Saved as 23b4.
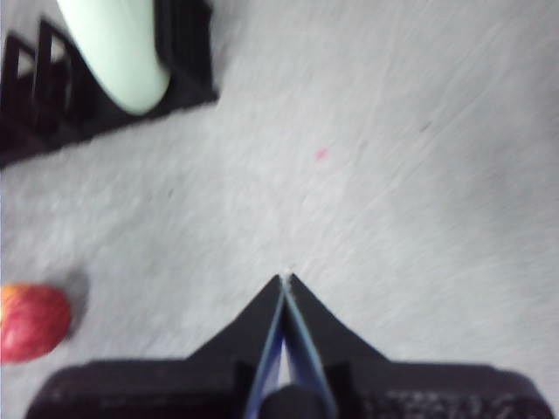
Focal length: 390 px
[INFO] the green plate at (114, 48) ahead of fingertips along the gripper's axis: 19.2 cm
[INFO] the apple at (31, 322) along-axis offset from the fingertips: 17.9 cm
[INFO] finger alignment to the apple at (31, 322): left by 22.9 cm, down by 15.2 cm
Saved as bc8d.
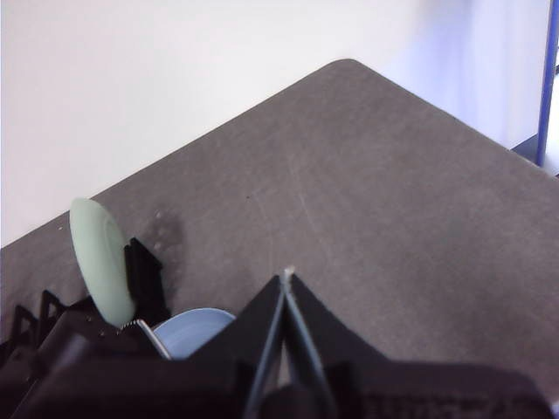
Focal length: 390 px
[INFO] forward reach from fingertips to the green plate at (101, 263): 31.0 cm
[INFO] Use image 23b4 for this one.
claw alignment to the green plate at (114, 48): left by 12.3 cm, up by 7.7 cm
